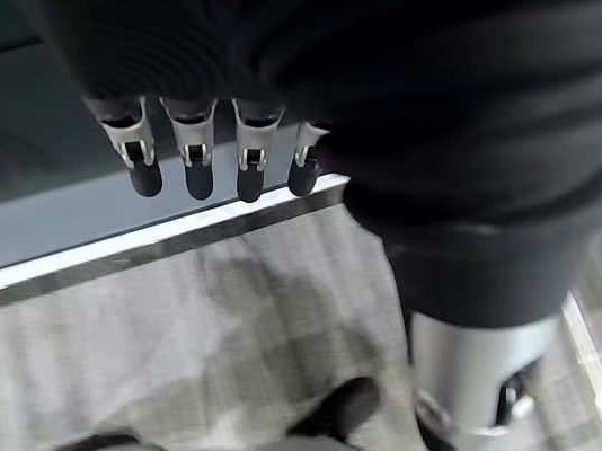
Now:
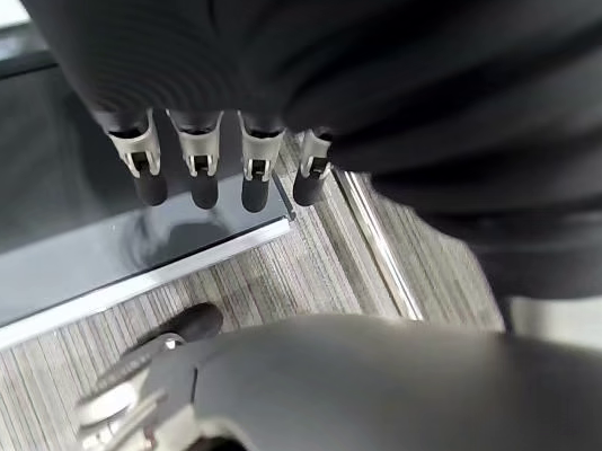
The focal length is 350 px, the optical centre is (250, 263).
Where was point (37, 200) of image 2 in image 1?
hidden
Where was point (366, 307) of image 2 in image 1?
hidden
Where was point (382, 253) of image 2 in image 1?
hidden
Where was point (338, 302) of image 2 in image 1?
hidden
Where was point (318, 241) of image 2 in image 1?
hidden
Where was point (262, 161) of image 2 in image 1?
on the gripper
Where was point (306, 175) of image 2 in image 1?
on the gripper
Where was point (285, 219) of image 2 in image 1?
hidden
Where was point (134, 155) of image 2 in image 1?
on the gripper
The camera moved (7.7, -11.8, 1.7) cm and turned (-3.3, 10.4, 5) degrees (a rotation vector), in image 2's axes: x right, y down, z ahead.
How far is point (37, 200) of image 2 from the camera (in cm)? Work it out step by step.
Match in image 1: hidden, so can't triangulate
Depth by eye ≈ 44.2 cm
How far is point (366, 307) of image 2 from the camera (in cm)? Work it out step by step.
Match in image 1: hidden, so can't triangulate
Depth by eye ≈ 69.2 cm
